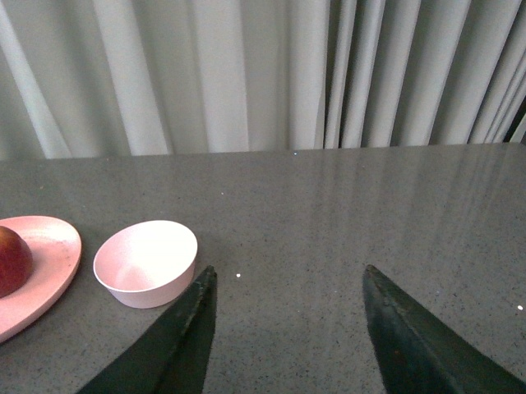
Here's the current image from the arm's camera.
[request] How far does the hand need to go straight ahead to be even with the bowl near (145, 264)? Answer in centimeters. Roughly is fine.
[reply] That'd be 25 centimeters.
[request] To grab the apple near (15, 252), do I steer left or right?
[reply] Left, as far as I can tell.
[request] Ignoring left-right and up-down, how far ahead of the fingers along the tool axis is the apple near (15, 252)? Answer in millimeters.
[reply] 220 millimeters forward.
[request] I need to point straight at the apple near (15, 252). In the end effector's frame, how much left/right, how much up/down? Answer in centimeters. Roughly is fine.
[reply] The gripper should go 30 centimeters left and 17 centimeters down.
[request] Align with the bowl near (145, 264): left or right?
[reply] The bowl near (145, 264)? left.
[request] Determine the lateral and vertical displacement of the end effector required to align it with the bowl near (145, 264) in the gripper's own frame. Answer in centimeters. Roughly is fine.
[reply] The sideways and vertical offset from the gripper's axis to the bowl near (145, 264) is 16 centimeters left and 22 centimeters down.
